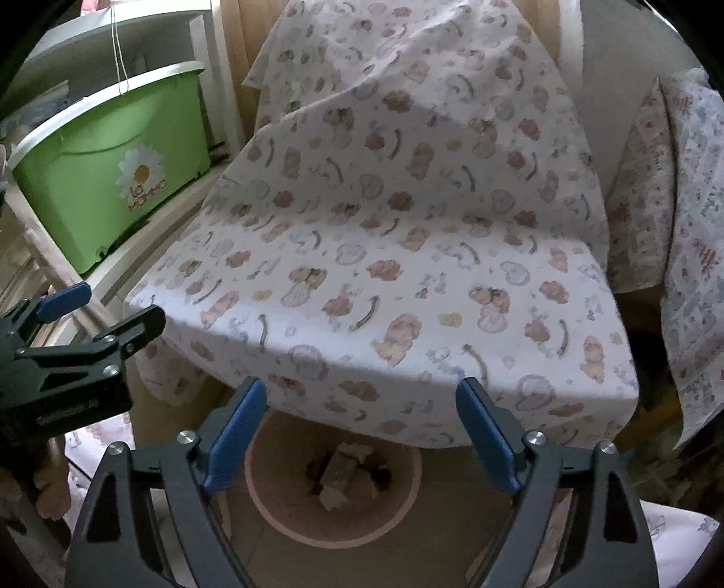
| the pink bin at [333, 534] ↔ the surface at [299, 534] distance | 5.7 cm |
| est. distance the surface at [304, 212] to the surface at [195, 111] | 39.6 cm |
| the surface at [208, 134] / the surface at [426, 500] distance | 96.2 cm |
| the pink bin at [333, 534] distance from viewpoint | 28.4 cm |
